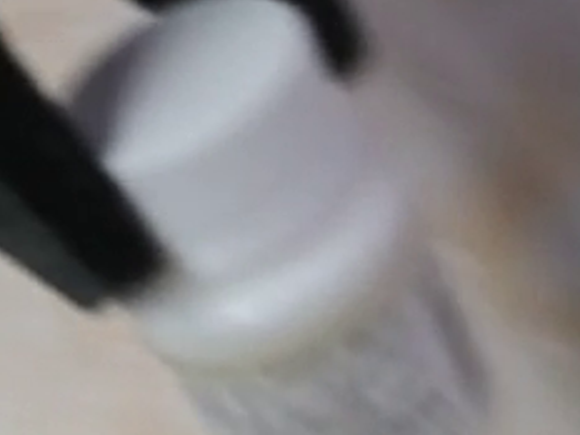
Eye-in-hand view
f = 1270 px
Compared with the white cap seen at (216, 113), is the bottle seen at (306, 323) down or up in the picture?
down
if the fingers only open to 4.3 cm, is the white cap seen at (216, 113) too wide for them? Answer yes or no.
no
